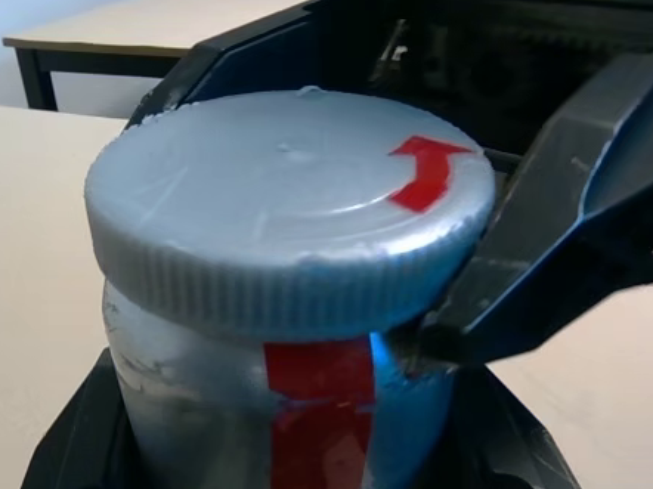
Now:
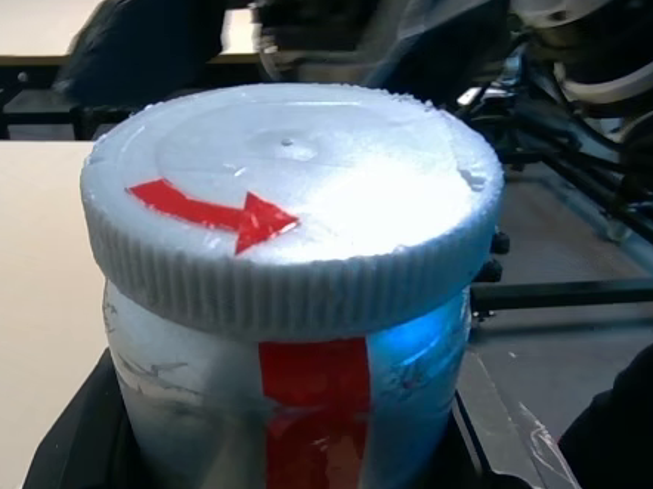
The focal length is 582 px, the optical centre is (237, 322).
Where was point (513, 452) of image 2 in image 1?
on the gripper
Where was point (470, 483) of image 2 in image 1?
on the gripper
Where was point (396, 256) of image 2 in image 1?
moved
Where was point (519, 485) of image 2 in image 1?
on the gripper
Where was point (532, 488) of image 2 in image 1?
on the gripper
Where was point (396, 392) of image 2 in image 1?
on the gripper
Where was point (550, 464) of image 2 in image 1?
on the gripper
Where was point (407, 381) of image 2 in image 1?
on the gripper
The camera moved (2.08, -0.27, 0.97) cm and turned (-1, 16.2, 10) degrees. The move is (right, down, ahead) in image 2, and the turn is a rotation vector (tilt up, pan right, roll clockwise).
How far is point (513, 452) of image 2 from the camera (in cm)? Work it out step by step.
In image 1: it moves with the camera, so can't triangulate
Depth ≈ 9.1 cm
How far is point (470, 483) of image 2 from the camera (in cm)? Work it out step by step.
In image 1: it moves with the camera, so can't triangulate
Depth ≈ 9.2 cm
